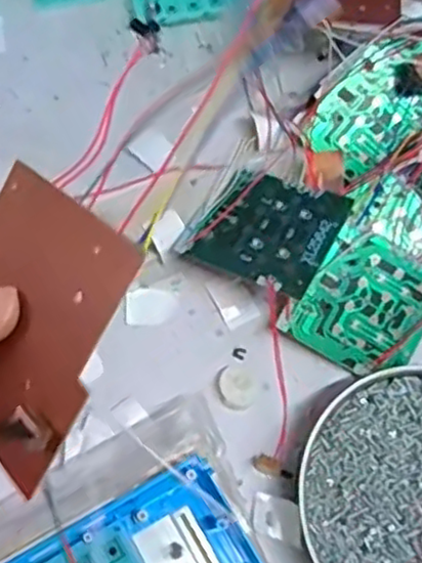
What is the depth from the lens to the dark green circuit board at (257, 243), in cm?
37.7
